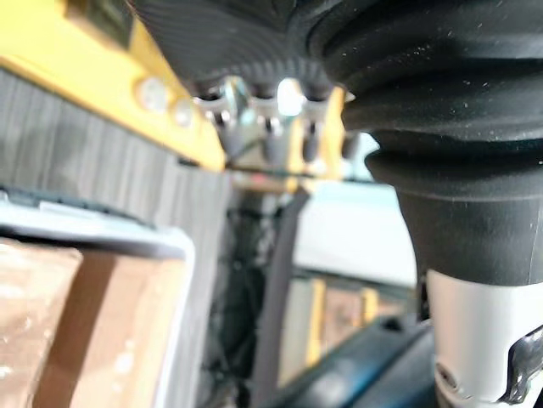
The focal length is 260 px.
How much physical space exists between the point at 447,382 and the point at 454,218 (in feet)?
0.268

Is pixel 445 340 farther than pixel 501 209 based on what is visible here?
Yes

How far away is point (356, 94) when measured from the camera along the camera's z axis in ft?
0.221

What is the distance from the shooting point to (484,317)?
8.3cm

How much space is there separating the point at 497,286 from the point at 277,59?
93 millimetres

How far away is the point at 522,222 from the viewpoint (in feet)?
0.200

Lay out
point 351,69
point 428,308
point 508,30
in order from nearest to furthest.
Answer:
point 508,30 < point 351,69 < point 428,308

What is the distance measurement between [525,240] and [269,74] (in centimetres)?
8.8

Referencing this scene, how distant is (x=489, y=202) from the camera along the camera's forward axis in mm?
59

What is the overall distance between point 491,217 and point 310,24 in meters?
0.063

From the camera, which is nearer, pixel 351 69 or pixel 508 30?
pixel 508 30

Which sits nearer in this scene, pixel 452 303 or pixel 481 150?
pixel 481 150

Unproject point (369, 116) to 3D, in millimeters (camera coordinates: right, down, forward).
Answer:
(21, -23, 61)

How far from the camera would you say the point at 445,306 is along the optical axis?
8.6cm

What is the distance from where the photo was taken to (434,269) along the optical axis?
0.083 meters

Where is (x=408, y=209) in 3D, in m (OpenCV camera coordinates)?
(0.040, -0.001, 0.080)

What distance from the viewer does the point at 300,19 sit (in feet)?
0.201

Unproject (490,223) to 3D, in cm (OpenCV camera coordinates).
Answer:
(5.1, 0.3, 6.3)

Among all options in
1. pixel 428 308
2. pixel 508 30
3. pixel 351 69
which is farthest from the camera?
pixel 428 308

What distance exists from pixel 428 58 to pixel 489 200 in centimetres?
3.2

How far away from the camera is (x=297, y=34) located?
0.220 feet

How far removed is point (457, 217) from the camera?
6.6 centimetres
